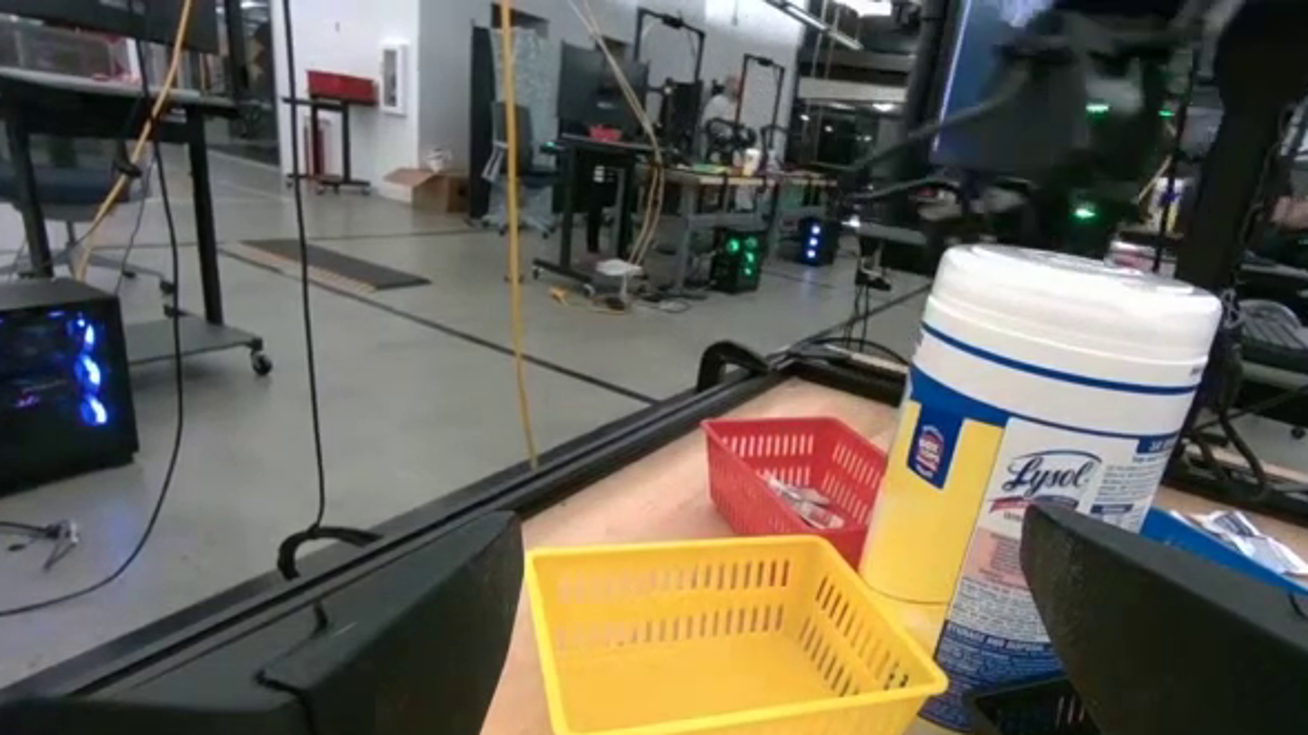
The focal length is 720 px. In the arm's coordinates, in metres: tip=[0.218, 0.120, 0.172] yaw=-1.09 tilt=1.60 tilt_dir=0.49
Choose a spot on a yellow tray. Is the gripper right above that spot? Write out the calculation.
Yellow tray: pixel (736, 678)
Spot straight below the gripper: below the picture
Error right in the picture ≈ 0.028 m
Error up in the picture ≈ 0.184 m
Picture right, in the arm's axes = (cos(yaw), sin(yaw)) = (cos(-1.09), sin(-1.09)) = (0.462, -0.887)
Picture up, in the arm's axes = (-sin(yaw), cos(yaw)) = (0.887, 0.462)
Move = error right × picture right + error up × picture up = 0.028 × (0.462, -0.887) + 0.184 × (0.887, 0.462) = (0.176, 0.060) m
Goal = tip + move = (0.218, 0.120) + (0.176, 0.060) = (0.394, 0.180) m
Length of the move = √(0.176² + 0.060²) = 0.186 m
Lined up (within 0.02 m)? 0.186 ≥ 0.02, so no
